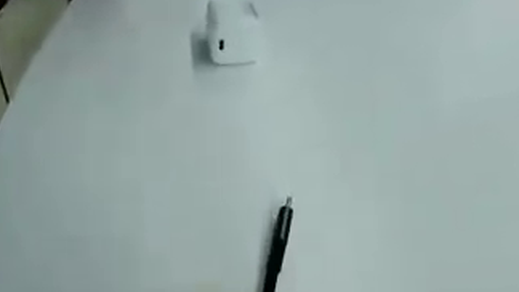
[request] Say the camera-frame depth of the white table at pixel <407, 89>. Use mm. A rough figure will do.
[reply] 245 millimetres
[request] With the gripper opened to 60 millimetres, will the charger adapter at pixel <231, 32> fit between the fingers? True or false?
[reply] True
